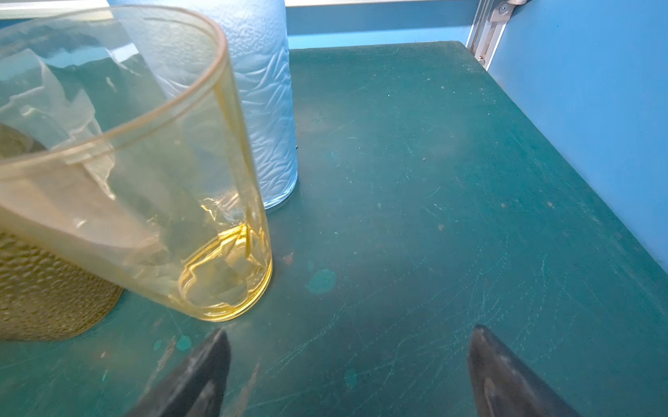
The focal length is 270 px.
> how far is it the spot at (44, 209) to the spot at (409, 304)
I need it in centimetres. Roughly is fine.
17 centimetres
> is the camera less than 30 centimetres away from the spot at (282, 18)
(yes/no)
yes
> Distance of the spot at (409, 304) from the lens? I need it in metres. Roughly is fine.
0.18 metres
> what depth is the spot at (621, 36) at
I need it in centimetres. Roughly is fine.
23 centimetres
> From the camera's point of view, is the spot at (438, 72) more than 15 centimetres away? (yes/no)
yes
